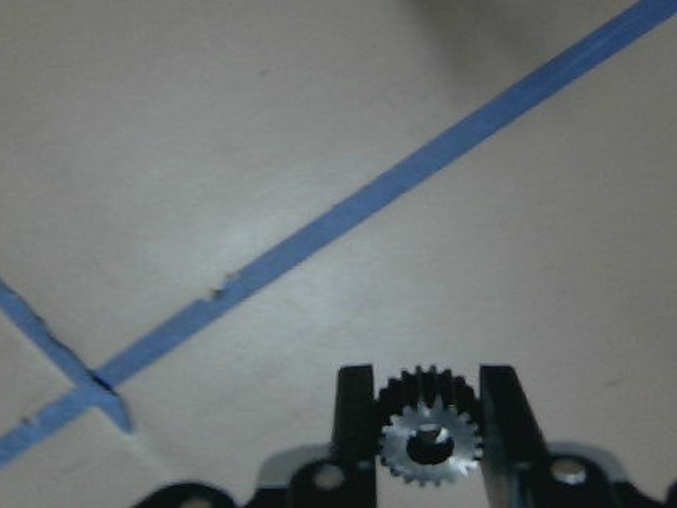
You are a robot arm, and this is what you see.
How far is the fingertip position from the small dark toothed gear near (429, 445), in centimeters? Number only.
2.0

